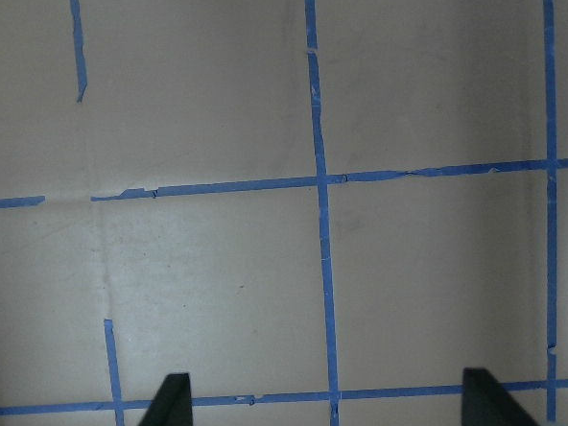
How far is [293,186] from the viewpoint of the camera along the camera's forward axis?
46.9 centimetres

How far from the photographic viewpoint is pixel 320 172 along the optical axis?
1.531ft

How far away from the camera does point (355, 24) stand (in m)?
0.45

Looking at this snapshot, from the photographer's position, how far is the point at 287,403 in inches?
19.49

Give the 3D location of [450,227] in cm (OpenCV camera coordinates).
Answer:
(17.5, 1.6, 46.7)

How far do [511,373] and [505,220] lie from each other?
17.0cm

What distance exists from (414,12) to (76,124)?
36.5 centimetres

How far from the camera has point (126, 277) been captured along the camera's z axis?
0.49 meters

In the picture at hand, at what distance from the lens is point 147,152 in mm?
473

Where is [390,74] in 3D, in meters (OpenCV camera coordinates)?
(0.109, -0.141, 0.453)

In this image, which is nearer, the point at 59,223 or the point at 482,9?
the point at 482,9

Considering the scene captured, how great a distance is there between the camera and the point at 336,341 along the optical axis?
0.48 m

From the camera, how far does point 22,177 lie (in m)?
0.48

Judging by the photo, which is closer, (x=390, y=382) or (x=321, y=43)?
(x=321, y=43)

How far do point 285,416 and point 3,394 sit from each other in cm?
32.4

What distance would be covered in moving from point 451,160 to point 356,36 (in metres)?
0.16

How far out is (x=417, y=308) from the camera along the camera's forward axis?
47.7cm

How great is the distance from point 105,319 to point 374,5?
0.44 metres

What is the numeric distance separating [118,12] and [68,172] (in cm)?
17.3

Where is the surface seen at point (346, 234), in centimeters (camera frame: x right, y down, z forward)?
(6.7, 2.3, 47.2)
